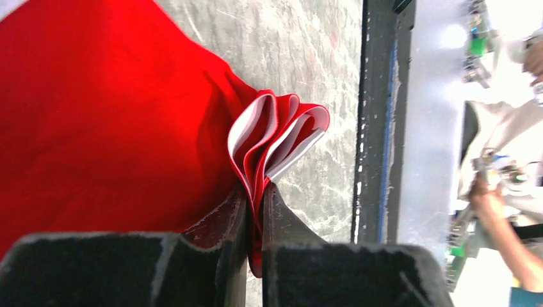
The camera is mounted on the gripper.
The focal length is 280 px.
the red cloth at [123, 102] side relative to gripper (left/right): left
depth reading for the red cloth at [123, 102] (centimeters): 10
